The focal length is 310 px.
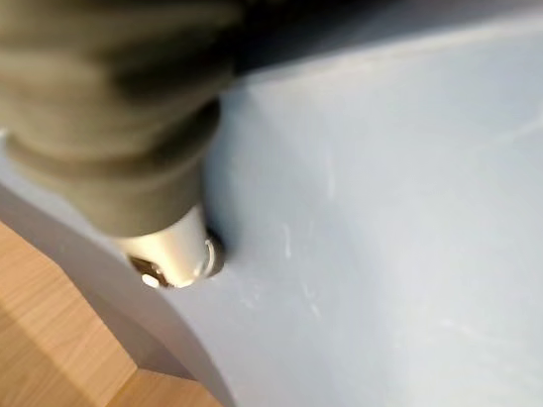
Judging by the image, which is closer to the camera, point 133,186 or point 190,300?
point 133,186

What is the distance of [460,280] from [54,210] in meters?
0.158

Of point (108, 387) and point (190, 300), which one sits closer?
point (190, 300)

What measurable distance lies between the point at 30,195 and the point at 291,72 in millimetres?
144

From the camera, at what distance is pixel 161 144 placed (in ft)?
0.214

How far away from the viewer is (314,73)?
0.199 feet

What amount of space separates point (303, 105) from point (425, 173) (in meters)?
0.027

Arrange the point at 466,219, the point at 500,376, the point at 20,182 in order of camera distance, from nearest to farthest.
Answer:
the point at 466,219 < the point at 500,376 < the point at 20,182

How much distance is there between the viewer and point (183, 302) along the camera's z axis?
13.0 centimetres

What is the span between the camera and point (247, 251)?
9.6 cm

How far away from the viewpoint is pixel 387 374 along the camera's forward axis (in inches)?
4.15

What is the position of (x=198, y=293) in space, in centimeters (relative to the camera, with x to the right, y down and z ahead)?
(-2.9, 3.6, 12.2)

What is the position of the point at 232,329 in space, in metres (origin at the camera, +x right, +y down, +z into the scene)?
(-0.016, 0.052, 0.126)

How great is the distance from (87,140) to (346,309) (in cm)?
8.1

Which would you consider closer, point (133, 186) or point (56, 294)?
point (133, 186)

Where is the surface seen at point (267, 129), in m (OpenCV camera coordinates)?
(-0.001, -0.016, 0.071)

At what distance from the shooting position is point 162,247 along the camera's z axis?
83mm

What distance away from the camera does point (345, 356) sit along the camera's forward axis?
108 millimetres

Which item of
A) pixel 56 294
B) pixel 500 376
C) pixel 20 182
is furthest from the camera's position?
pixel 56 294

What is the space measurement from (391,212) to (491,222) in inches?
0.70

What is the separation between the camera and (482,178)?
6.1 cm

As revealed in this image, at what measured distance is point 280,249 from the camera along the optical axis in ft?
0.297
